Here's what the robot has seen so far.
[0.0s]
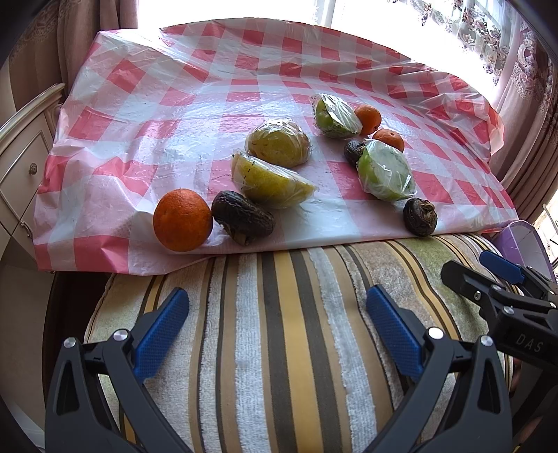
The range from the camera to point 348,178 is 20 centimetres.
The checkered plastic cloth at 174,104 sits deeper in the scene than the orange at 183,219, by 17 centimetres.
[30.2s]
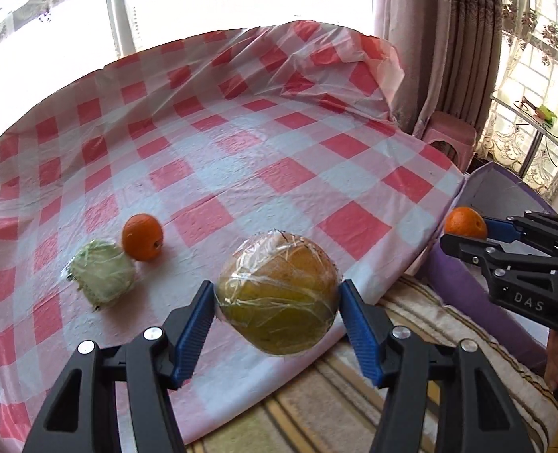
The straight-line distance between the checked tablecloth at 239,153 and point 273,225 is 14 centimetres.
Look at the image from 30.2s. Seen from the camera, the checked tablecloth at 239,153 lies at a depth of 33 centimetres.
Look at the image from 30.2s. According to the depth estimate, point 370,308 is 9 centimetres from the camera.
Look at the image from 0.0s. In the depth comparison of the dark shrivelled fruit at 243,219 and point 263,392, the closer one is point 263,392.
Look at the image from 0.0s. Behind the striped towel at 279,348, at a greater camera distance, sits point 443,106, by 32 centimetres.
